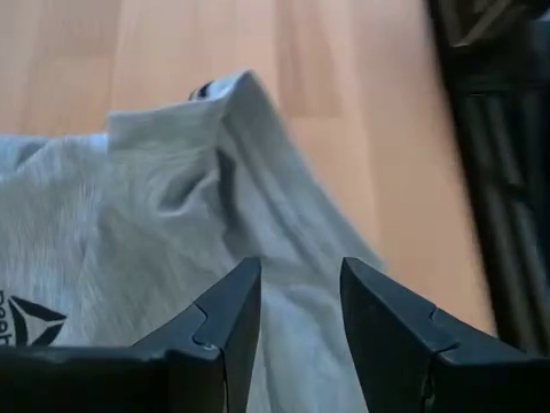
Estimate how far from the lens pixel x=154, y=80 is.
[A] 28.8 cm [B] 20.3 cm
B
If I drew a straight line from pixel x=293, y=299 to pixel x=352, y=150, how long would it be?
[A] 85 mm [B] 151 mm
A
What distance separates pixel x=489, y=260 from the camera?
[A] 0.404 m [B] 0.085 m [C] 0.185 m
C
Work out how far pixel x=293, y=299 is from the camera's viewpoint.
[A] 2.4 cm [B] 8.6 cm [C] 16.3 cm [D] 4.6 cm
C
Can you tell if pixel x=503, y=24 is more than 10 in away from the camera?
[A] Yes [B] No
B
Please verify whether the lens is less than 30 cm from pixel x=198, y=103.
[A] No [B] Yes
B
